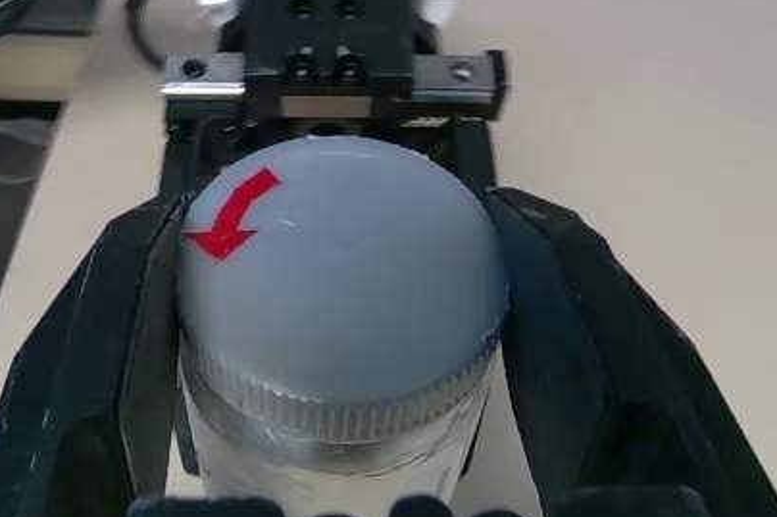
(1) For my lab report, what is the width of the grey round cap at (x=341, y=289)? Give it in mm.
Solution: Around 49 mm across.
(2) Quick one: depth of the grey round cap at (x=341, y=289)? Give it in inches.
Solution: About 4.5 in from the camera.
